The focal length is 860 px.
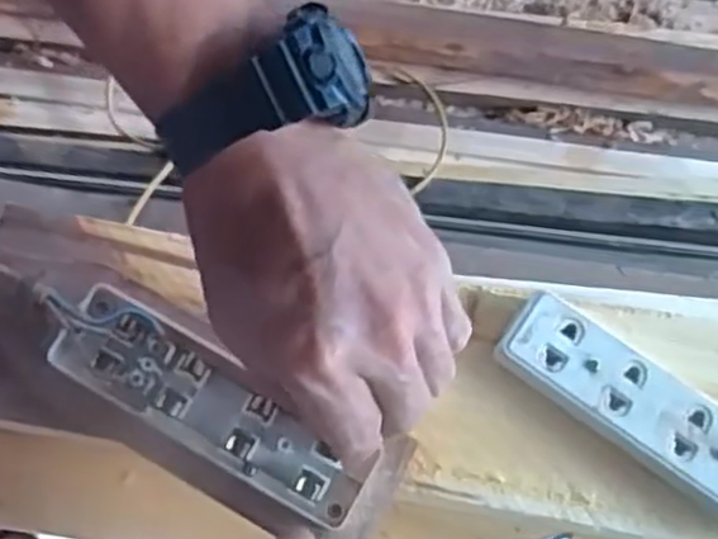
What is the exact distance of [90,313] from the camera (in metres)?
0.372

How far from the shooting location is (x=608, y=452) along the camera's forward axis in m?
0.395

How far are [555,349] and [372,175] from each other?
142 mm

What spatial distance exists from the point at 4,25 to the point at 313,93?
53.84 inches

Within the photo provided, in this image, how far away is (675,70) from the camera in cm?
148.8

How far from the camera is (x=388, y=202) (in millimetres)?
305

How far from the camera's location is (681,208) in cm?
141.5

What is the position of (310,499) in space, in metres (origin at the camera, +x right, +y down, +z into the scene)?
(-0.020, 0.095, 0.355)

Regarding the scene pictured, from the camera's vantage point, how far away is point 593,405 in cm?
39.1

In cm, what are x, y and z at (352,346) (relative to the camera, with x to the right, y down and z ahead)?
(-0.2, 2.6, 28.5)

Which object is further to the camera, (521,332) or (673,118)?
(673,118)

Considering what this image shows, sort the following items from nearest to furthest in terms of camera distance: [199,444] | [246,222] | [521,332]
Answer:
[246,222]
[199,444]
[521,332]

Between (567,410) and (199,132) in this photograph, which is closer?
(199,132)

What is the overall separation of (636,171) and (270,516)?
1.273 m

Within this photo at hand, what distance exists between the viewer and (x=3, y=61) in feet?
4.860

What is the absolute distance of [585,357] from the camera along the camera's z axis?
1.302 feet

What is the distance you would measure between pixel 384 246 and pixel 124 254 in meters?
0.158

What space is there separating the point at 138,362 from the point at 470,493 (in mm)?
157

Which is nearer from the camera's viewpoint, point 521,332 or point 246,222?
point 246,222

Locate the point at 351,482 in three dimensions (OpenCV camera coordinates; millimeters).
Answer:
(-3, 90, 361)

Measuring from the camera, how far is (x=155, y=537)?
402mm

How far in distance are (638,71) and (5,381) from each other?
1326mm

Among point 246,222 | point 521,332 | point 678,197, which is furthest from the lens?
point 678,197
